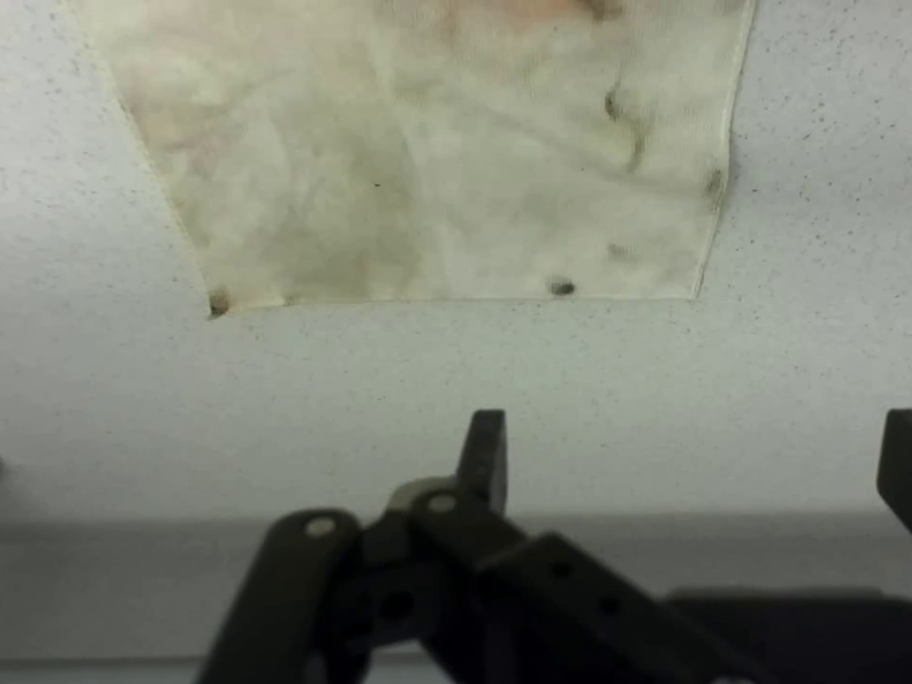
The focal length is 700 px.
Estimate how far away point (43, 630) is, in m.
0.64
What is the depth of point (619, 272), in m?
0.41
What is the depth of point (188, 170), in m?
0.37
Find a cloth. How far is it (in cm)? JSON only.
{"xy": [411, 148], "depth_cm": 35.0}
